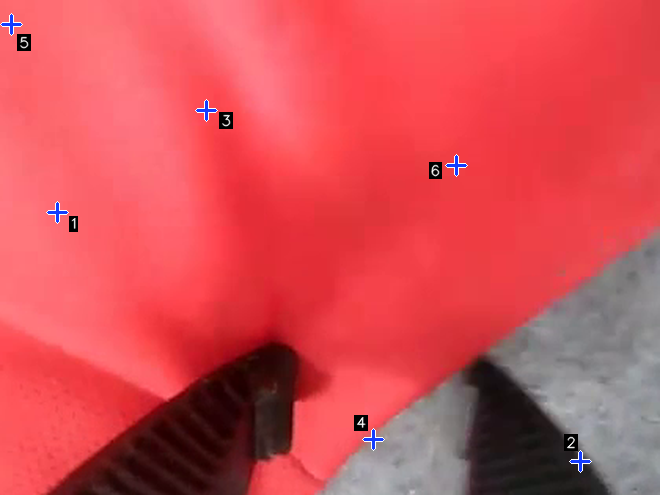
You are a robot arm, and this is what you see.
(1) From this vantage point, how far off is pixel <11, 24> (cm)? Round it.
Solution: 10cm
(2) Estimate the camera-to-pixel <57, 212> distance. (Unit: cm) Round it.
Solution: 11cm
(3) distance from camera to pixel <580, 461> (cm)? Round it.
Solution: 10cm
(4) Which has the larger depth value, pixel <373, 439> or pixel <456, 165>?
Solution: pixel <373, 439>
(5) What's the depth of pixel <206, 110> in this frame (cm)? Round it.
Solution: 10cm
